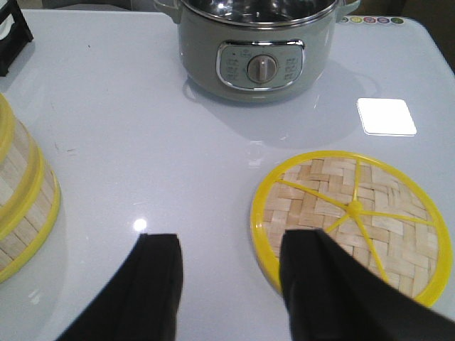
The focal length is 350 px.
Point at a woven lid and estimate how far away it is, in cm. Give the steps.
Position in the image: (348, 195)
Edge pixels: (252, 214), (448, 234)
Apparent size = √((448 − 252)² + (234 − 214)²) = 197 px
Real size ≈ 21.8 cm
Distance from the camera = focal length × real size ÷ apparent size = 350 × 21.8 ÷ 197 = 38.7 cm
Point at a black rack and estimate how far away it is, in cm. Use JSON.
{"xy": [19, 35], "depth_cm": 64.4}
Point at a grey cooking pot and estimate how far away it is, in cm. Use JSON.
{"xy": [249, 50], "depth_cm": 46.1}
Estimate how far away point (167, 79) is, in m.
0.602
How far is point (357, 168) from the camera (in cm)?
44.5
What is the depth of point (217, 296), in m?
0.365
